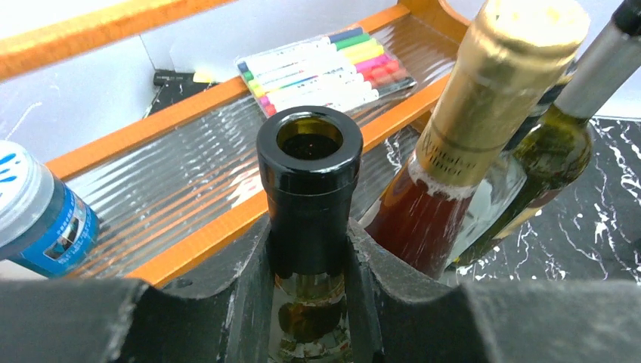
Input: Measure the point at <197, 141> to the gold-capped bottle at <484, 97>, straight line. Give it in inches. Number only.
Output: 9.5
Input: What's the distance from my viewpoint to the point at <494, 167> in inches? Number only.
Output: 7.8
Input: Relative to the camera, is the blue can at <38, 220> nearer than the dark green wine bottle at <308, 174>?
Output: no
